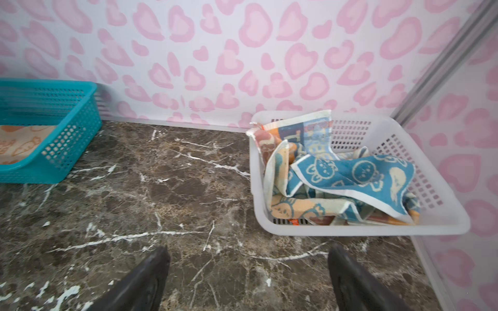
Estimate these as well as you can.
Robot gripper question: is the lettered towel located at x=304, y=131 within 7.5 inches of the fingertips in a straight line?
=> no
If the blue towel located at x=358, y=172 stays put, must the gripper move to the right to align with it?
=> yes
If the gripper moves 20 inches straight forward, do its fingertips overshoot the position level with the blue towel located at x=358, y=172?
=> yes
